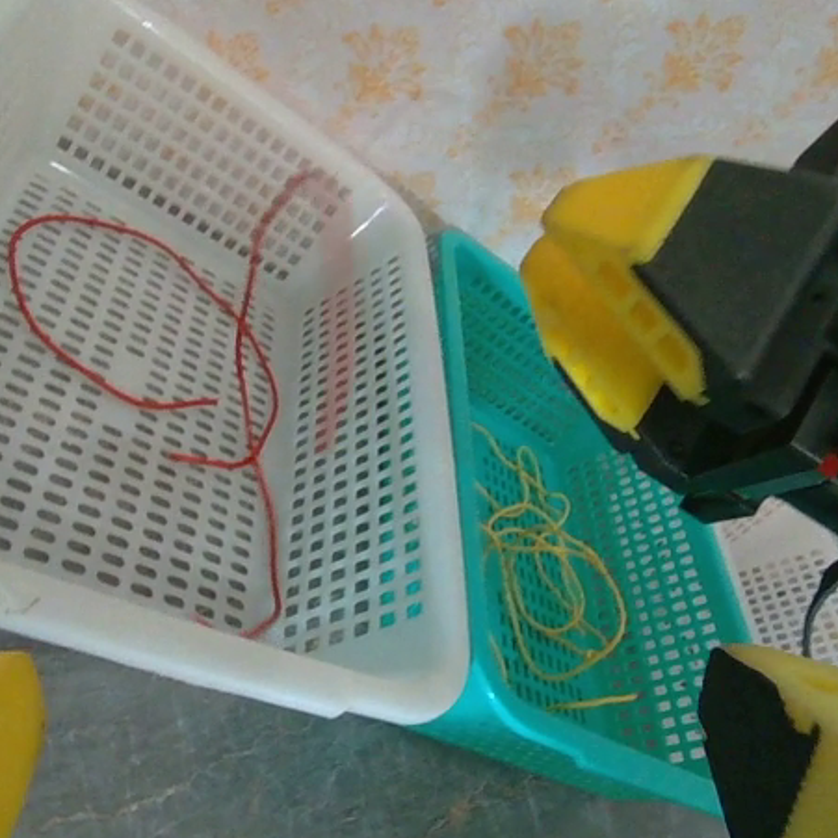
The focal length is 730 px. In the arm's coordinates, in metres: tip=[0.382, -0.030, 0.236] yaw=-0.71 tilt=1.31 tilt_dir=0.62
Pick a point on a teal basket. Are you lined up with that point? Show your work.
Teal basket: at (591, 749)
Where the gripper would land, going straight down: left of the image
Offset right in the image ≈ 0.218 m
Offset up in the image ≈ 0.071 m
Image right, in the arm's axes = (cos(yaw), sin(yaw)) = (cos(-0.71), sin(-0.71)) = (0.758, -0.652)
Image up, in the arm's axes = (-sin(yaw), cos(yaw)) = (0.652, 0.758)
Move = offset right × image right + offset up × image up = 0.218 × (0.758, -0.652) + 0.071 × (0.652, 0.758) = (0.212, -0.088) m
Goal = tip + move = (0.382, -0.030) + (0.212, -0.088) = (0.594, -0.118) m
Distance to move = √(0.212² + (-0.088)²) = 0.230 m
Lined up (within 0.02 m)? 0.230 ≥ 0.02, so no
